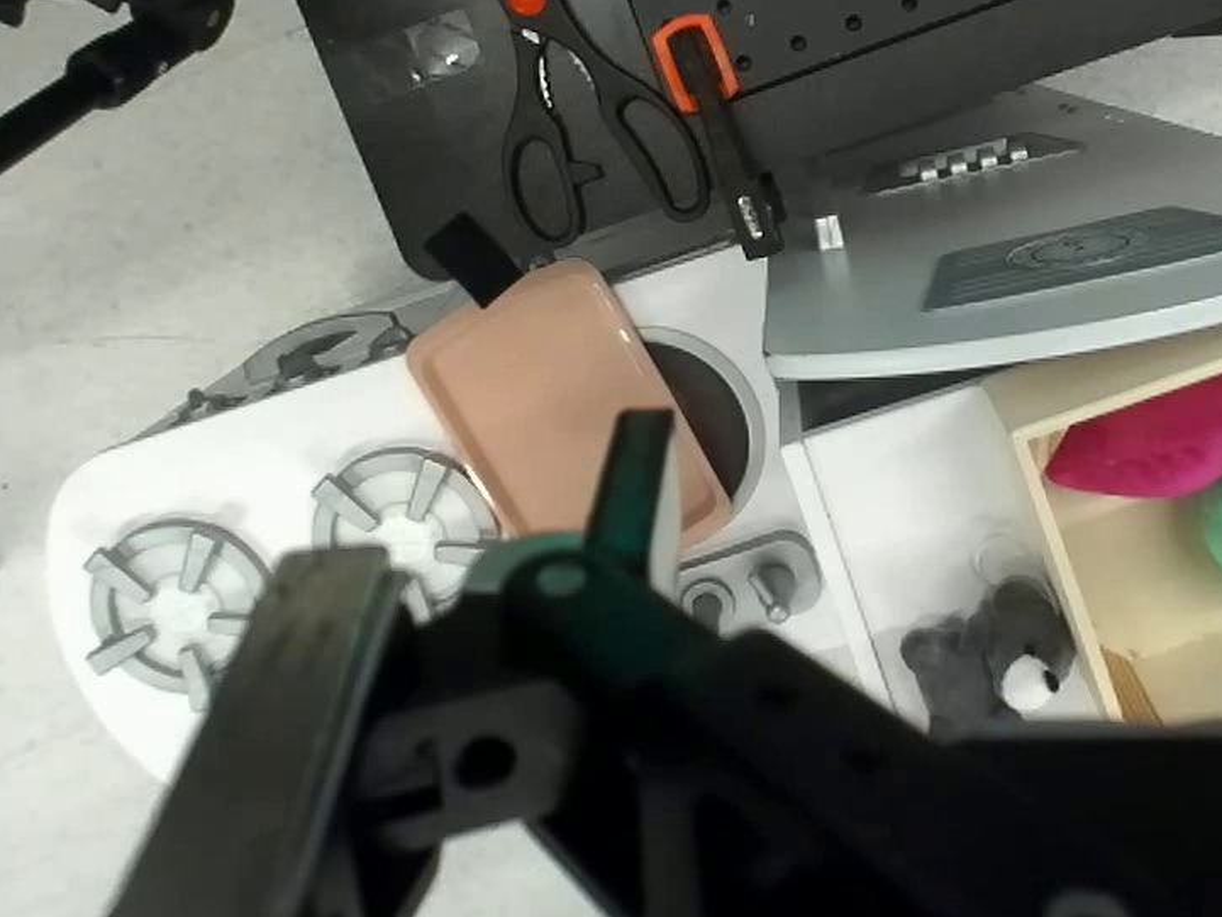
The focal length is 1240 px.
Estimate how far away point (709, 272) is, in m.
0.846
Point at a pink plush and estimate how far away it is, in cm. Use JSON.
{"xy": [1156, 451], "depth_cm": 40.9}
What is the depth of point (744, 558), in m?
0.877
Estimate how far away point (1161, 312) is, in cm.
39.8
